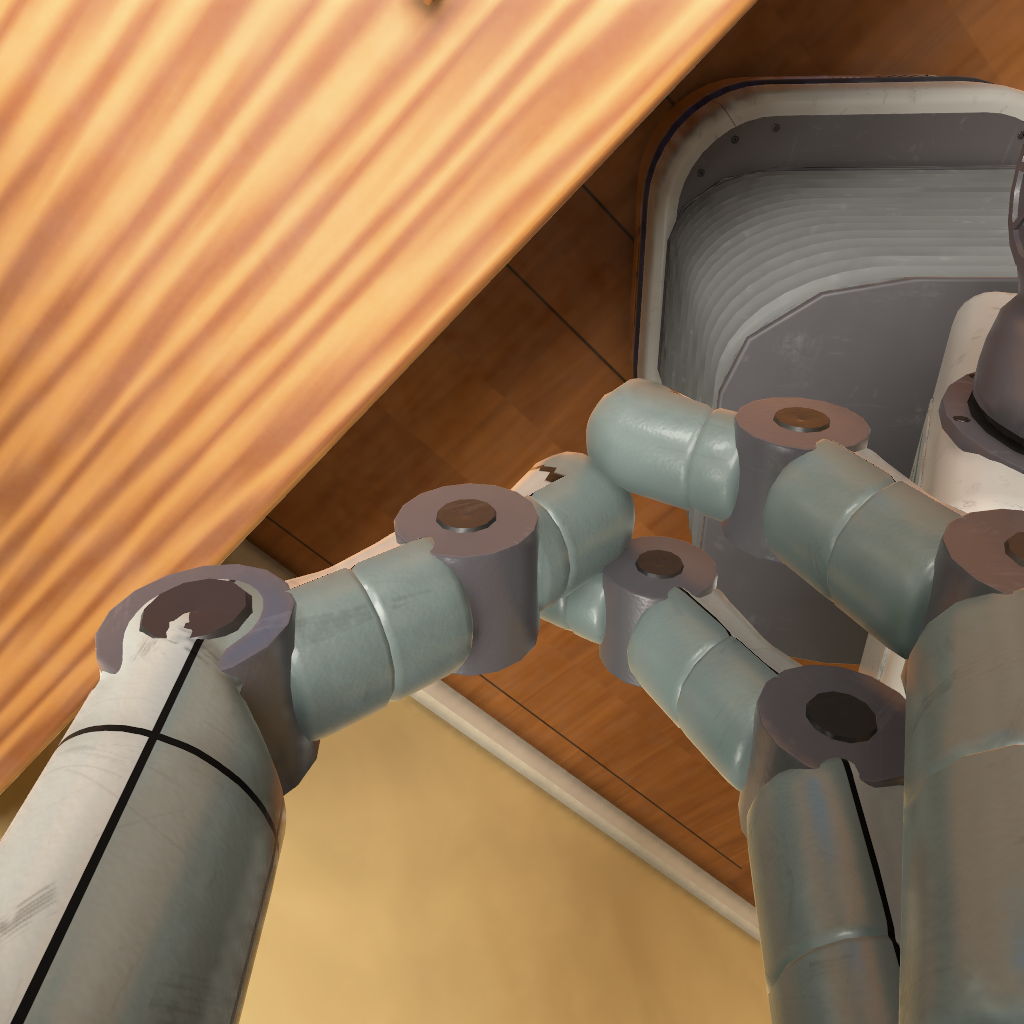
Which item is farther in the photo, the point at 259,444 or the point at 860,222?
the point at 860,222

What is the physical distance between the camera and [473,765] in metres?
1.632

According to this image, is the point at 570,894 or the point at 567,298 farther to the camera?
the point at 570,894

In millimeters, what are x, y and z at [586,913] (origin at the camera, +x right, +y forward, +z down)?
(147, 1597, 792)

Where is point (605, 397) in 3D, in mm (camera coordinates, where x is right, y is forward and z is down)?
(13, 114, -16)

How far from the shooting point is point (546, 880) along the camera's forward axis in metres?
1.573

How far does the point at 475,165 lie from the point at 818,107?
606 mm

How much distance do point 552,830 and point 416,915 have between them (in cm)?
45.6

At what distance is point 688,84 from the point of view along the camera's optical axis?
1.101m

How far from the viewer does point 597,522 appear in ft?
0.361

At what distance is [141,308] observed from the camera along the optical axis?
510 mm

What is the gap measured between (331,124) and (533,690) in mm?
1374

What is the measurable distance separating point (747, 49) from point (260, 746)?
48.63 inches

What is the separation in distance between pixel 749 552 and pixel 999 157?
102.7 centimetres

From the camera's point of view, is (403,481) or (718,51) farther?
(403,481)

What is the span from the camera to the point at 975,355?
363mm

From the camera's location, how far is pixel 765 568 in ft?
2.077

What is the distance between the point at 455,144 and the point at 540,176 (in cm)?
5.1

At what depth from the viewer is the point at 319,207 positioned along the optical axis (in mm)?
474

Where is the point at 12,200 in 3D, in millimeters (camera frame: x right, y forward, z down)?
(-296, 479, -185)

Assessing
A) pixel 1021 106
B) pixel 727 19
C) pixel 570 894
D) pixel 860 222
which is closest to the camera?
pixel 727 19

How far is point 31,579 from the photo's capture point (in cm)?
62.5

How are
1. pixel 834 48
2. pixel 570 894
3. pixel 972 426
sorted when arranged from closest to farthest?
pixel 972 426, pixel 834 48, pixel 570 894
